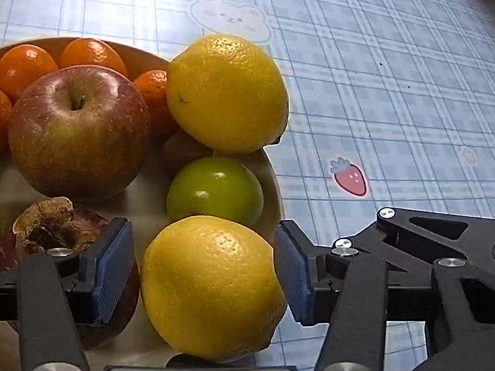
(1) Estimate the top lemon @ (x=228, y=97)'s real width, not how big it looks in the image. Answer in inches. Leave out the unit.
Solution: 2.5
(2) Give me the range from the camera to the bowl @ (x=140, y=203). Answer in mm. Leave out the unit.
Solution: 249
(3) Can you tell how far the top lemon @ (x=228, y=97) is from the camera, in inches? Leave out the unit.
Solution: 8.8
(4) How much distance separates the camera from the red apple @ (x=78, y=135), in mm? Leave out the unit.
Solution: 195
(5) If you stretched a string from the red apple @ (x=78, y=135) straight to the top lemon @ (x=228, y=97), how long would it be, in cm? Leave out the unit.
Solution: 7.0
